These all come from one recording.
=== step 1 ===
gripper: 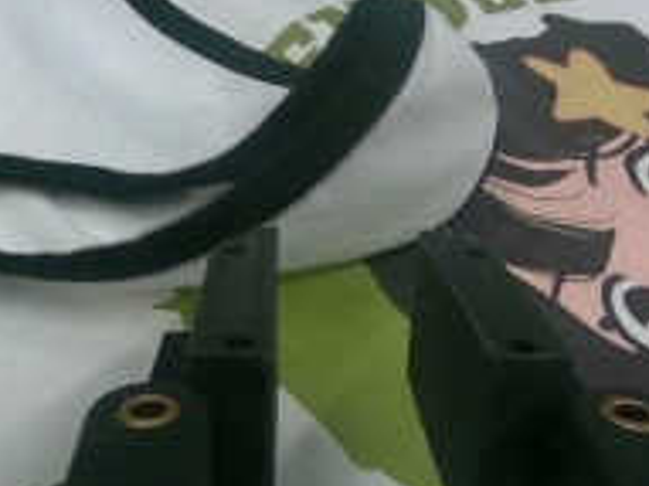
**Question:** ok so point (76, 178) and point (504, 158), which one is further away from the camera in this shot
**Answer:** Point (504, 158).

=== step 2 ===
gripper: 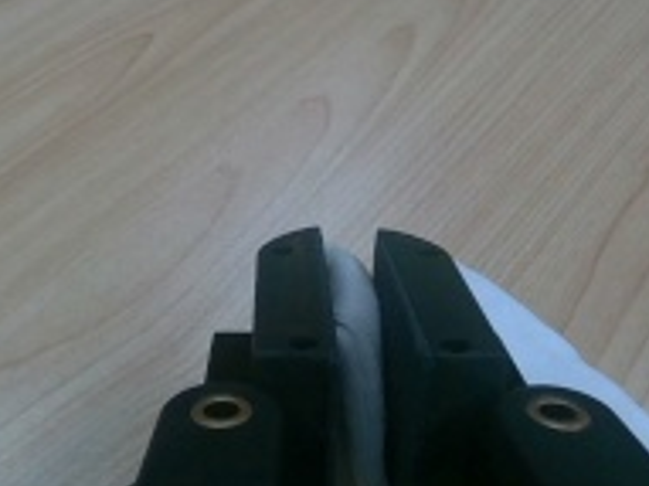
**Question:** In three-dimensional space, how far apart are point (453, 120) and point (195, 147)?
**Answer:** 84 millimetres.

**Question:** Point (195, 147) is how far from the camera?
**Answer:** 224 millimetres.

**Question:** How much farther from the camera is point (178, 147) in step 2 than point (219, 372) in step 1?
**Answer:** 153 millimetres.

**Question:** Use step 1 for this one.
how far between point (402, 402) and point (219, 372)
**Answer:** 67 millimetres.

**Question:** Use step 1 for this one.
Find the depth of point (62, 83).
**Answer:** 163 millimetres.

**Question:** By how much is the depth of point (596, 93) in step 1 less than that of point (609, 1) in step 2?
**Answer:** 83 millimetres.

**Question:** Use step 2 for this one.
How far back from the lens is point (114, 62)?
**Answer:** 241 millimetres.

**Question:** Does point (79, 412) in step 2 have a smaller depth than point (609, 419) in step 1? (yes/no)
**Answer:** No.

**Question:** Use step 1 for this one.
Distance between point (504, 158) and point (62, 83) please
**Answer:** 104 millimetres.

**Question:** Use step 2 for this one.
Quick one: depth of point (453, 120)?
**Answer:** 241 millimetres.

